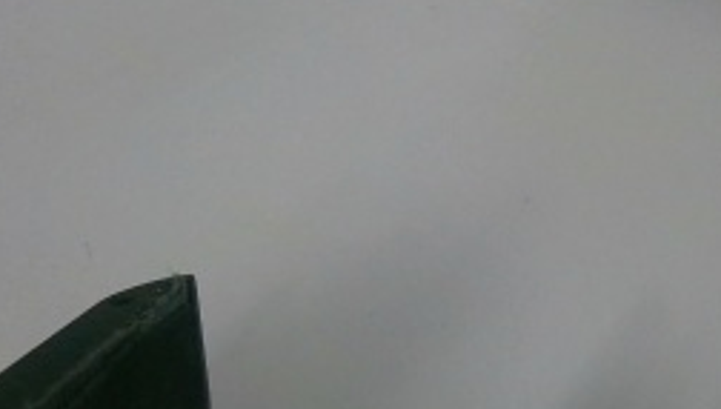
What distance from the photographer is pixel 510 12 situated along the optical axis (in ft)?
0.83

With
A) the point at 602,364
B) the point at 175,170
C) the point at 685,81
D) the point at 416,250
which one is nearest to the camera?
the point at 602,364

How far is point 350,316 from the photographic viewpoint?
0.17m

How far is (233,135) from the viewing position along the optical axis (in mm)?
213

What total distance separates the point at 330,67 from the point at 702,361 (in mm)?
159

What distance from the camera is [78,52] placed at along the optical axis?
0.798 ft

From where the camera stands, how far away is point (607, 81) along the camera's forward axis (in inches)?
8.87

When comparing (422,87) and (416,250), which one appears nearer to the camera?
(416,250)

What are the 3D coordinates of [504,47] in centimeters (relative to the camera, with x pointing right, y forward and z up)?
(5.6, 24.0, 6.1)

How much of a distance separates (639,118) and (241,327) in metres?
0.15

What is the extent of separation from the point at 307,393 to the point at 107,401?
0.09 m

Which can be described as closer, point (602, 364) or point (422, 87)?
point (602, 364)

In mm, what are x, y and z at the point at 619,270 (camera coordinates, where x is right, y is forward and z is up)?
(75, 171, -19)

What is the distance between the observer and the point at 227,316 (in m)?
0.17

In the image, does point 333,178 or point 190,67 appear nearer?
point 333,178

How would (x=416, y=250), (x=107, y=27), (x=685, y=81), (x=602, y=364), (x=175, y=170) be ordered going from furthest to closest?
(x=107, y=27) > (x=685, y=81) > (x=175, y=170) > (x=416, y=250) > (x=602, y=364)

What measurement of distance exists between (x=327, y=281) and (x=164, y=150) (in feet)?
0.24

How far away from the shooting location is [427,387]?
15.2 centimetres

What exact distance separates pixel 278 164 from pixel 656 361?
0.416 ft

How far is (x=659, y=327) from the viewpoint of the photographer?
6.24 inches

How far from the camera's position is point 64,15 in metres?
0.26

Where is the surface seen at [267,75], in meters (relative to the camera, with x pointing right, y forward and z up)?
(-0.032, 0.232, 0.045)
